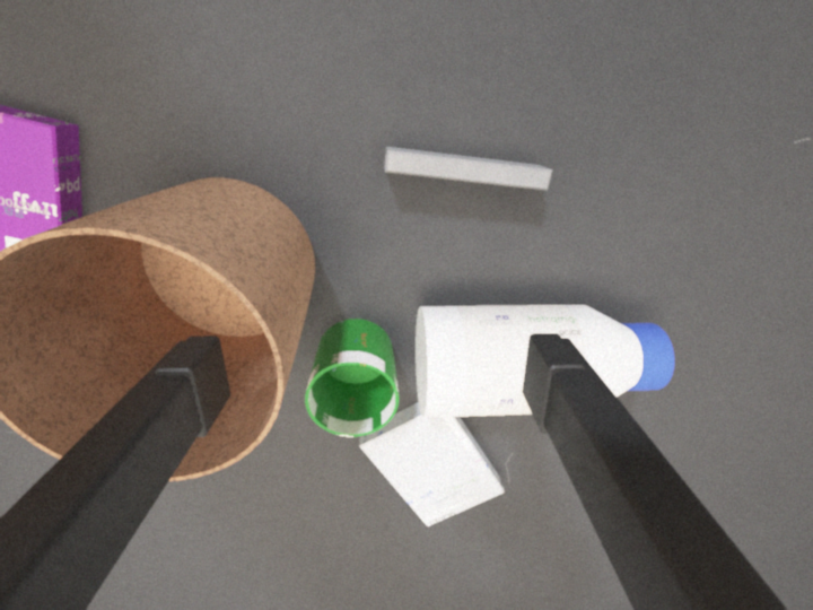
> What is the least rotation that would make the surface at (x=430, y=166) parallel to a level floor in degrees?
0
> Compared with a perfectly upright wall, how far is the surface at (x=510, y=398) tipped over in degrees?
82
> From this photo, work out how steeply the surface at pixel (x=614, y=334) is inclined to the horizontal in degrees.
62
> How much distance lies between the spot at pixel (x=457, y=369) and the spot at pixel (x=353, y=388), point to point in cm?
6.8
